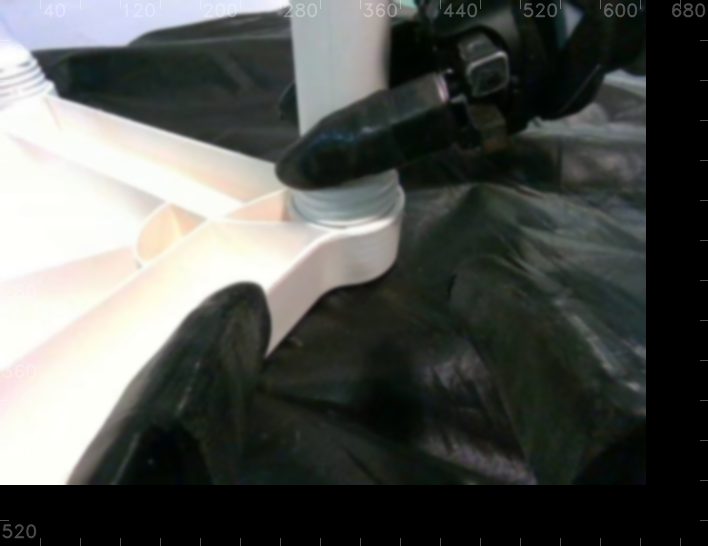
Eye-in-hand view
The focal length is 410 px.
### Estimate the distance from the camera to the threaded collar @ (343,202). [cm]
Estimated at 16.0 centimeters.

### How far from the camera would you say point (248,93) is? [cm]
Maybe 36.3 centimeters.

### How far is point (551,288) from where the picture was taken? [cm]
About 7.5 centimeters from the camera.

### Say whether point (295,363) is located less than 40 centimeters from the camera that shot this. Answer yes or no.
yes

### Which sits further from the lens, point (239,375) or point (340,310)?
Point (340,310) is more distant.

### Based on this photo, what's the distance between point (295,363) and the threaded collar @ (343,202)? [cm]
Looks like 6.4 centimeters.

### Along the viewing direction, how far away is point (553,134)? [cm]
25.1 centimeters from the camera.

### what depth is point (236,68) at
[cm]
Looks like 36.6 centimeters.

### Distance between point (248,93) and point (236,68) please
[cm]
~2.6 centimeters

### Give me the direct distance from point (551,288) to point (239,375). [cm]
About 5.9 centimeters.

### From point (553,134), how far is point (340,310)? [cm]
About 18.0 centimeters, straight-line.

